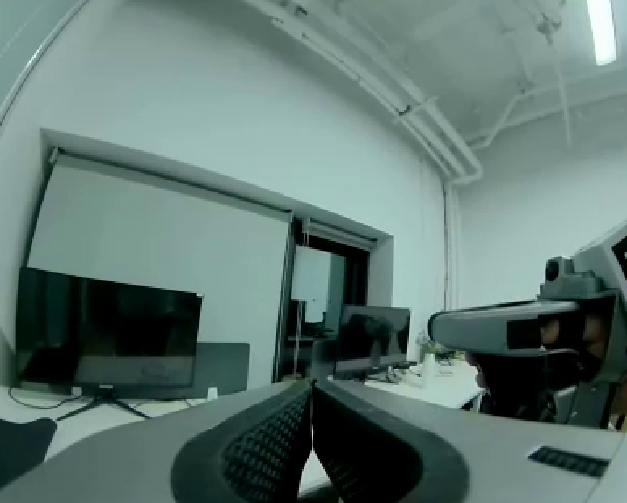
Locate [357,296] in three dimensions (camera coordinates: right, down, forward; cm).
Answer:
(38.6, 39.1, 206.7)

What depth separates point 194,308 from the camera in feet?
2.769

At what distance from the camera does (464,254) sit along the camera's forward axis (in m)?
2.726

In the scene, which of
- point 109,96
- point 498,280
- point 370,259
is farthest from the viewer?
point 498,280

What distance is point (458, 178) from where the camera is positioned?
2669 mm

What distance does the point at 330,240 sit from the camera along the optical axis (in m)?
1.870

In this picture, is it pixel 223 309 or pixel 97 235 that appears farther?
pixel 223 309

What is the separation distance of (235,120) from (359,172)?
3.413 ft

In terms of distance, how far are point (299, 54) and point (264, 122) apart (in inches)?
39.56

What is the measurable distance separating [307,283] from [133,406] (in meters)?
1.309

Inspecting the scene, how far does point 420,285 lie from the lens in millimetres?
2204

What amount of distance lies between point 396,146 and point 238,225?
6.451 feet

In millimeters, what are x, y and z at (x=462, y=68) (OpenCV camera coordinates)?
(1513, -1877, 1948)

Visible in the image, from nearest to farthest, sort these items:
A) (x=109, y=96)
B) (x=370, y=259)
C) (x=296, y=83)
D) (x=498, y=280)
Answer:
(x=109, y=96) < (x=296, y=83) < (x=370, y=259) < (x=498, y=280)

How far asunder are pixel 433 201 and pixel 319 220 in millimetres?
1777

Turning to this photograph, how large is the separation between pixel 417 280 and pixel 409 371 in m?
0.902

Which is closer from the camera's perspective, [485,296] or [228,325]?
[228,325]

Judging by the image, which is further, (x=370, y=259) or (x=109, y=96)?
(x=370, y=259)

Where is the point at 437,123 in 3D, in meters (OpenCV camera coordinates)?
(1.299, -1.359, 2.275)

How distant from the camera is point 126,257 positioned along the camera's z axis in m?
0.968

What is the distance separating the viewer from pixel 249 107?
4.568ft

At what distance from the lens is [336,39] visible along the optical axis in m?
1.781

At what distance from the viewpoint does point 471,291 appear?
2546mm
